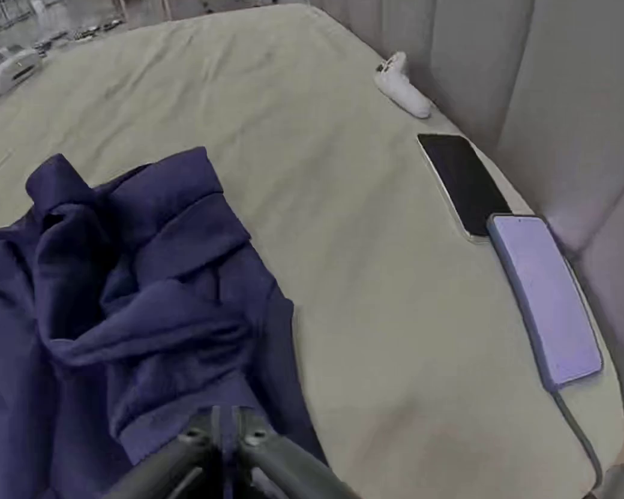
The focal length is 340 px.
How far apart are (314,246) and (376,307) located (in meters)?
0.07

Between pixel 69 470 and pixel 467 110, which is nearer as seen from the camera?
pixel 69 470

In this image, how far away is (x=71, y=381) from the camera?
18.4 centimetres

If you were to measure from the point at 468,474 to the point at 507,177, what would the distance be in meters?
0.31

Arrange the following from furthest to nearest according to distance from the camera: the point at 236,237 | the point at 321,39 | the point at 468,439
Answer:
the point at 321,39 → the point at 236,237 → the point at 468,439

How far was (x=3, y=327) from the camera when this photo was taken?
19.3 cm

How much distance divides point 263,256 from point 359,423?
14.6 centimetres

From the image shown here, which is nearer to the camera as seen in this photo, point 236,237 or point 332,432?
point 332,432

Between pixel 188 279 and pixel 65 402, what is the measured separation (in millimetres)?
131

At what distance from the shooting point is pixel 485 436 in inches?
7.73

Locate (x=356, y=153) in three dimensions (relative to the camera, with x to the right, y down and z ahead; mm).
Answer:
(51, -103, 366)

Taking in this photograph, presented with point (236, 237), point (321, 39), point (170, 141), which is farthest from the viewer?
point (321, 39)

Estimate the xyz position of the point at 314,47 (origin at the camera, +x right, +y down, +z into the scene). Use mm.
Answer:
(22, -375, 573)

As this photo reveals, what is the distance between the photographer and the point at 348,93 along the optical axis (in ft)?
1.49

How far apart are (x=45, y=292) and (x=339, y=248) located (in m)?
0.23

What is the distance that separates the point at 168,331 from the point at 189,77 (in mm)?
450

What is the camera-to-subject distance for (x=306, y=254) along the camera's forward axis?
0.28 meters

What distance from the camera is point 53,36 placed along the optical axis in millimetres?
2647

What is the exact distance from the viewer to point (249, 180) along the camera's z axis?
1.083 feet

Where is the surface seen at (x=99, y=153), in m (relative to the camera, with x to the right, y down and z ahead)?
(-0.258, -0.124, 0.355)

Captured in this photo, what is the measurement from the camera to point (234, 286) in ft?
0.82

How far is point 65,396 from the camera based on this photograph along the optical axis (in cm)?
17.7
